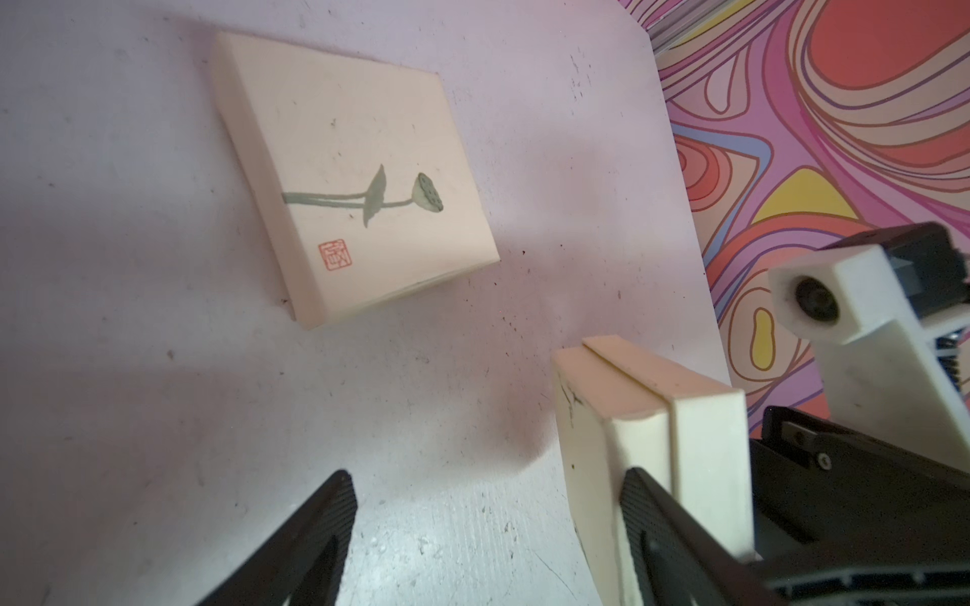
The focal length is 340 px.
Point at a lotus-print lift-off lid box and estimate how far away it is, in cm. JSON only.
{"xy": [341, 127], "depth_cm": 12.1}
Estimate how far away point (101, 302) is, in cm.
9.9
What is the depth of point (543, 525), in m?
0.205
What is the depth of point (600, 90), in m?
0.388
